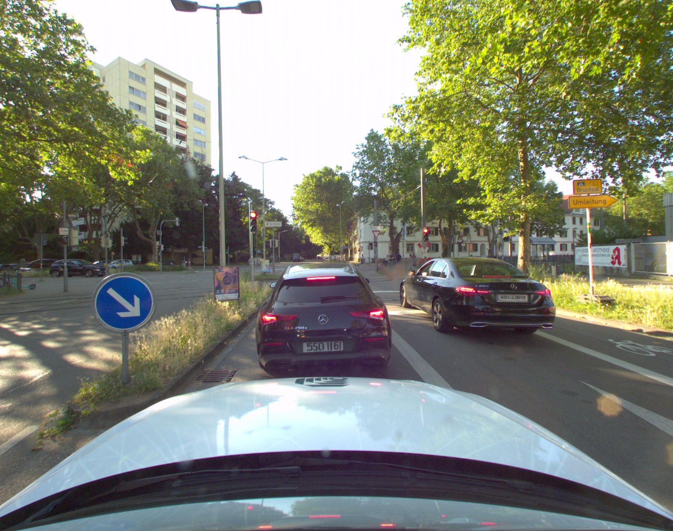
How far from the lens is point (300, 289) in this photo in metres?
3.98

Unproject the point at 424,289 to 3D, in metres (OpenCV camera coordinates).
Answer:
(1.90, 0.52, 7.29)

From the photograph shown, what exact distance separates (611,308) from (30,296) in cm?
2143

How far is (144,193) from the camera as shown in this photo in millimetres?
35108

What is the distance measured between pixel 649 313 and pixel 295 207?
61.4m

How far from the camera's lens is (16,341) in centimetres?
610

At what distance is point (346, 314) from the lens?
3.77m

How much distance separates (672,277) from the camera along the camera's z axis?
15.6m

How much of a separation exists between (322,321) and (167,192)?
136 feet

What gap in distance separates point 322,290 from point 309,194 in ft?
201

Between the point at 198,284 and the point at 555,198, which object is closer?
the point at 555,198

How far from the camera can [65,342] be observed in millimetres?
6010

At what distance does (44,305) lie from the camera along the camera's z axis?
36.3ft

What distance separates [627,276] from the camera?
1864 centimetres

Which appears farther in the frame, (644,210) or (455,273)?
(644,210)

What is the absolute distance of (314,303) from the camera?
149 inches

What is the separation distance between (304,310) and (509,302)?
12.2ft

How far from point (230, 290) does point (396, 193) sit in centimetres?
3644

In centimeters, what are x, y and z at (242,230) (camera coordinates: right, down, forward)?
(-1839, -662, 6105)

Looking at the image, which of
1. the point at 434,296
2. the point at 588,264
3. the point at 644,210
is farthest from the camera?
the point at 644,210

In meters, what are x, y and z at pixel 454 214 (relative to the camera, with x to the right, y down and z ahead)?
(12.48, -5.41, 35.43)

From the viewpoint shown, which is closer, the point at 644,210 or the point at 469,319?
the point at 469,319

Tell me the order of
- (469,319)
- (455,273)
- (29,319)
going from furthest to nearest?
(29,319)
(455,273)
(469,319)
